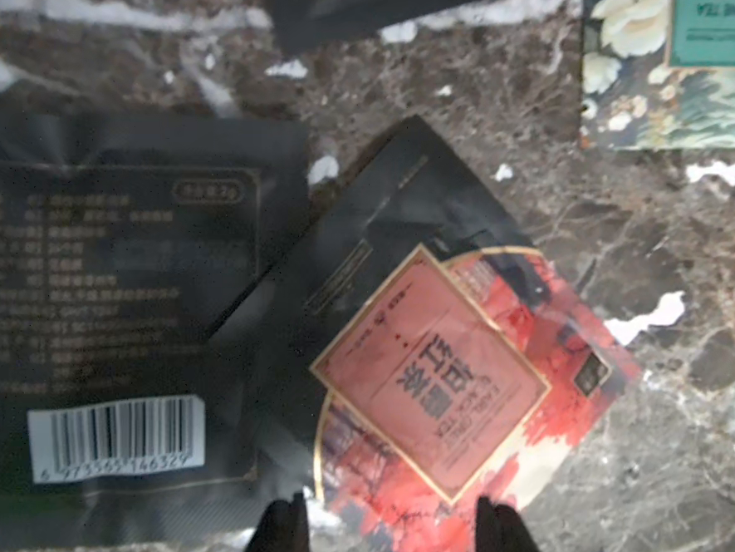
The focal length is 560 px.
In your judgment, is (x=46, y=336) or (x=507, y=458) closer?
(x=46, y=336)

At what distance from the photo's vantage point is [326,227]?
0.129m

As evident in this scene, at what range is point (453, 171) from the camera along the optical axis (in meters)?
0.132

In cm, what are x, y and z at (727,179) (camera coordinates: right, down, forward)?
(9.8, -2.5, 14.3)

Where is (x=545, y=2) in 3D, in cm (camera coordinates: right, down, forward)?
(4.4, -6.3, 12.9)

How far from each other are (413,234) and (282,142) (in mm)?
36

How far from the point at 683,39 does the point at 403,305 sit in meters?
0.094

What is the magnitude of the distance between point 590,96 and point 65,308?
12.9cm

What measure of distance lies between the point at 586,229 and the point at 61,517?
0.137 m

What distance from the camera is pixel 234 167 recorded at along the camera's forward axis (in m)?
0.124

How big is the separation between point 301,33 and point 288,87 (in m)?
0.012

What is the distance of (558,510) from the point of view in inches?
6.09

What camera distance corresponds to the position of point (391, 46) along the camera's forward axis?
12.6 cm

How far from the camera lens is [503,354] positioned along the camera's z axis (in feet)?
0.456

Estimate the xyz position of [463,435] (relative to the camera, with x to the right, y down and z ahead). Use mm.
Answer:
(25, 36, 142)

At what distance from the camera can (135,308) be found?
0.125 meters

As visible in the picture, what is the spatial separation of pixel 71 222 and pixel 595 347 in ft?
0.415

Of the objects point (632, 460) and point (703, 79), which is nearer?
point (703, 79)

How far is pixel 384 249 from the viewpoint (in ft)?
0.430

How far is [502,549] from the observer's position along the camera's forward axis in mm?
84
